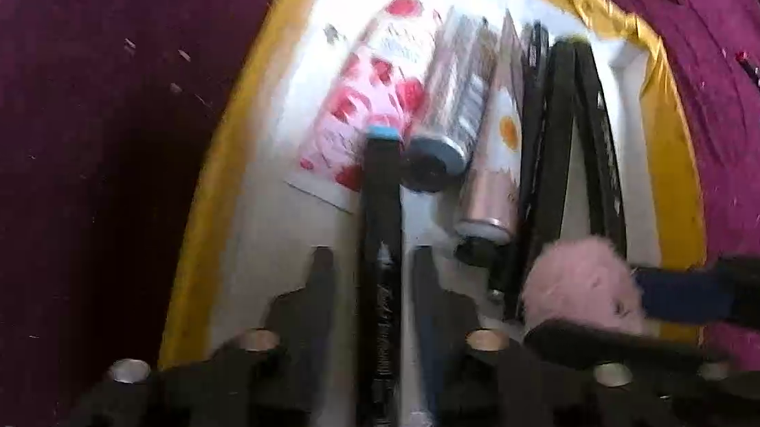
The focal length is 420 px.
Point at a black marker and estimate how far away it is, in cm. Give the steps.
Location: (380, 307)
Edge pixels: (357, 330), (401, 331)
Span in pixels = √((401 − 357)² + (331 − 330)²) = 44 px
Physical span ≈ 1.3 cm
Depth = focal length × physical span / span in pixels = 420 × 1.3 / 44 = 12.4 cm
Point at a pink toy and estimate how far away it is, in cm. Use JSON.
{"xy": [580, 287], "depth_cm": 9.6}
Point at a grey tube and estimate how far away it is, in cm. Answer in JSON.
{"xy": [451, 109], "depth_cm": 15.5}
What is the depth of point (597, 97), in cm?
18.7
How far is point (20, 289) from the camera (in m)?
0.10
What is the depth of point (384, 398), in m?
0.11
